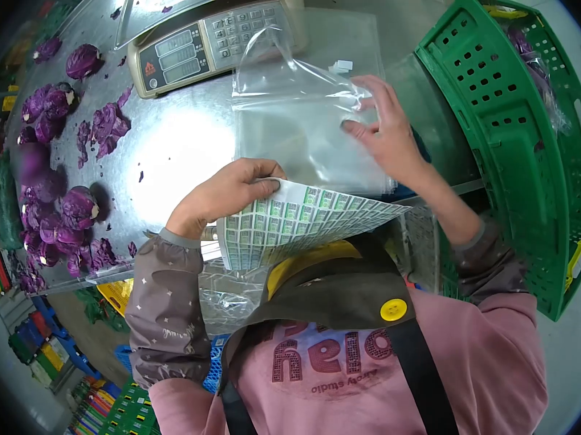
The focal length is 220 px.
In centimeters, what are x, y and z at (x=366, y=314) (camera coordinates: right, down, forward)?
(6.6, 8.5, 17.3)

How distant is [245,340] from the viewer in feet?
0.765

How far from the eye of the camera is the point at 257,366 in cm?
19.5

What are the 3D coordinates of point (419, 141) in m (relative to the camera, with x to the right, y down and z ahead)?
(0.237, -0.142, 0.346)

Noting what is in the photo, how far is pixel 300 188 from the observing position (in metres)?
0.271

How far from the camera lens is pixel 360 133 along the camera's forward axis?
220mm

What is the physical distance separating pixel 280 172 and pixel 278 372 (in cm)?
22.5

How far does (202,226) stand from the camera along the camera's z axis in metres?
0.235

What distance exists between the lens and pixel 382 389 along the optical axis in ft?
0.420

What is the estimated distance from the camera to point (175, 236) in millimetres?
208

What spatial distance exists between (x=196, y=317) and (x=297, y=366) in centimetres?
14.2

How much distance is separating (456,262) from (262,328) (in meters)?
0.276

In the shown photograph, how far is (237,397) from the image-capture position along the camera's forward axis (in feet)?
0.533

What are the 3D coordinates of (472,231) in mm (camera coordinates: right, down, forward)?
(228, 16, 211)

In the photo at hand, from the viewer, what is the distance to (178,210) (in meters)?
0.211
